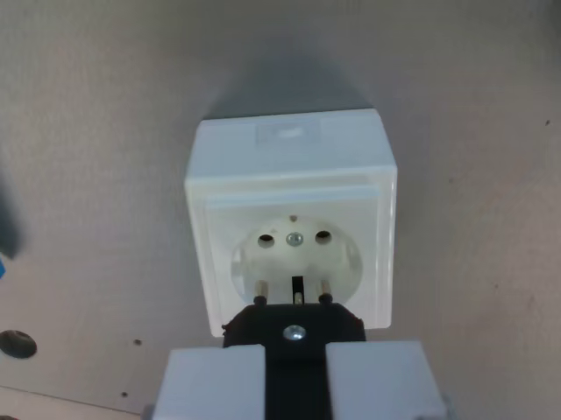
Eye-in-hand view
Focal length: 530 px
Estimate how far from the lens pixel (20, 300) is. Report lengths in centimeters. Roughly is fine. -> Approximately 23 cm.
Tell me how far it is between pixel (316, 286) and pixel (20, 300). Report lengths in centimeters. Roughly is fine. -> roughly 13 cm
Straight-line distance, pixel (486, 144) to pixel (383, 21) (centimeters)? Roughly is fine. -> Roughly 6 cm in a straight line.
